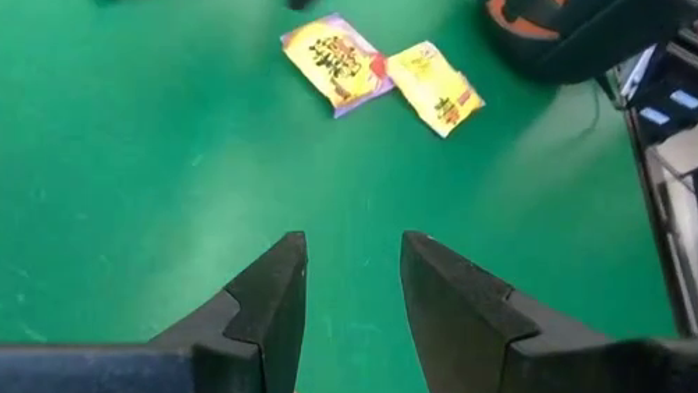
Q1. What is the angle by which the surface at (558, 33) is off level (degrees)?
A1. 82

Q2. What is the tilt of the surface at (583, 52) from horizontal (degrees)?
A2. 80

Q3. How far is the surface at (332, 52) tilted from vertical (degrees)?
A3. 89

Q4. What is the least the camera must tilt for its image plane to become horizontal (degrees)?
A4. 36

